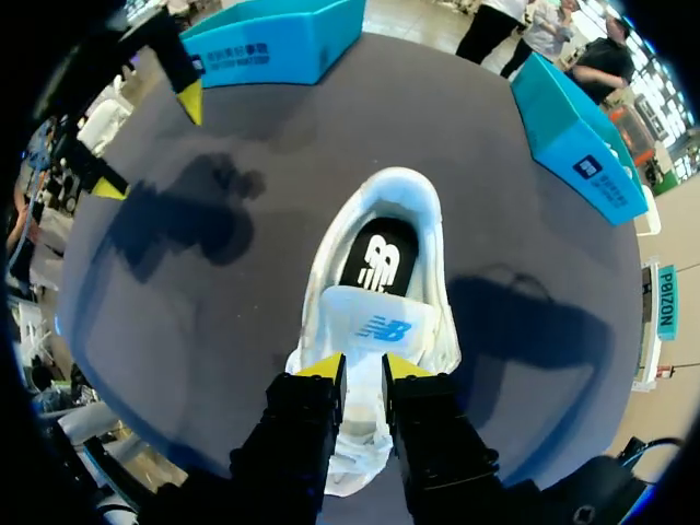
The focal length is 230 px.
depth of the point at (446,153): 28 cm
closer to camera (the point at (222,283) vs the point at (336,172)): the point at (222,283)
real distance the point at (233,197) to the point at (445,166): 27 cm
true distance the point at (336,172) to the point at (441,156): 14 cm
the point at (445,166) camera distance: 27 cm
